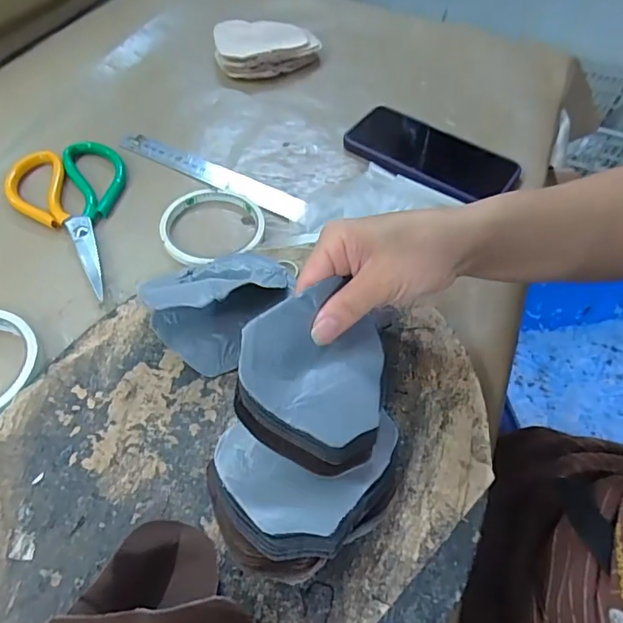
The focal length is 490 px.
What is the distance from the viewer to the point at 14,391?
31.9cm

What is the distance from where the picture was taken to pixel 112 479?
0.293 m

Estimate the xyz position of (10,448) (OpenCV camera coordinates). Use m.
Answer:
(-0.183, 0.083, 0.299)

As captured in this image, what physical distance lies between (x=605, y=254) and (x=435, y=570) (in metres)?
0.237

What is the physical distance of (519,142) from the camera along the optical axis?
58.4 centimetres

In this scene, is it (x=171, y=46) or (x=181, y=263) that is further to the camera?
(x=171, y=46)

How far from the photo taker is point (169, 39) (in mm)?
558

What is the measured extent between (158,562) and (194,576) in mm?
22

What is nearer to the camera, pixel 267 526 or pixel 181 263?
pixel 267 526

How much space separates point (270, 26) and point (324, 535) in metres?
0.537

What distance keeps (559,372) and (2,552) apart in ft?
3.753

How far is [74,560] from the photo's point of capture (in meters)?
0.266

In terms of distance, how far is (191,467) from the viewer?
300mm

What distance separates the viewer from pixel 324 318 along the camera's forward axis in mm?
294

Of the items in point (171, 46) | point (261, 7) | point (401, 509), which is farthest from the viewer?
point (261, 7)

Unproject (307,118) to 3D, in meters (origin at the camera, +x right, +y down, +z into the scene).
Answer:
(-0.004, -0.206, 0.531)

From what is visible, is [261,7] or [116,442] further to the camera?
[261,7]

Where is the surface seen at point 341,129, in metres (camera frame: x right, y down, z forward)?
(0.032, -0.191, 0.522)

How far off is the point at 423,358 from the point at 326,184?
202 mm

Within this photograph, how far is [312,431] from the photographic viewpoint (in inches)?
10.34

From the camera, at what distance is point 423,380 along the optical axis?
1.124ft

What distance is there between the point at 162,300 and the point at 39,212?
166 mm

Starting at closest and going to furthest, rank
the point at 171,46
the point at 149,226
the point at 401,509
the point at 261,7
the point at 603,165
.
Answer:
the point at 401,509 → the point at 149,226 → the point at 171,46 → the point at 261,7 → the point at 603,165
